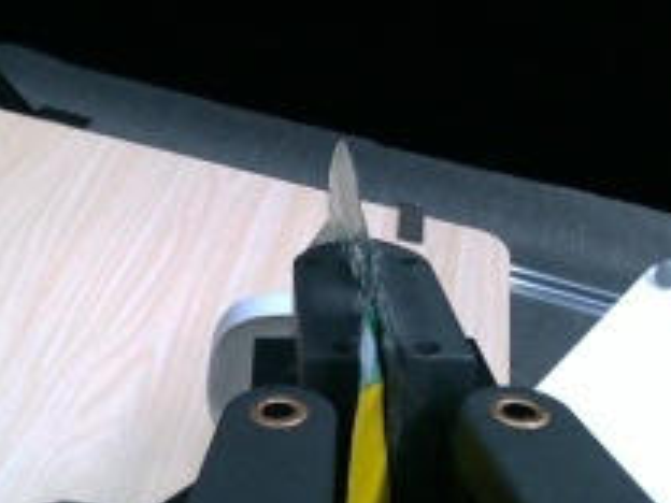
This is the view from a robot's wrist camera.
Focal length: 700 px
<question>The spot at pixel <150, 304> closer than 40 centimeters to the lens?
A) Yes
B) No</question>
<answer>B) No</answer>
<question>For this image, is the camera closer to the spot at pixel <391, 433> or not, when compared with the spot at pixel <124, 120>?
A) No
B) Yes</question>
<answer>B) Yes</answer>
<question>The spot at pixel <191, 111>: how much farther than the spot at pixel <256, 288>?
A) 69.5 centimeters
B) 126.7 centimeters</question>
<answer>B) 126.7 centimeters</answer>
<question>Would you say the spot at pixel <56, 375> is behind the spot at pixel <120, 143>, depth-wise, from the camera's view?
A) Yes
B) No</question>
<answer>B) No</answer>
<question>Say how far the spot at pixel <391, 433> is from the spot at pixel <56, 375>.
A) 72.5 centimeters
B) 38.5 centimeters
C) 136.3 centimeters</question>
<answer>B) 38.5 centimeters</answer>
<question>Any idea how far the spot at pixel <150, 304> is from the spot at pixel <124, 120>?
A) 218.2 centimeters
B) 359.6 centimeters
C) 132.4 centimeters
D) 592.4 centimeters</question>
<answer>C) 132.4 centimeters</answer>
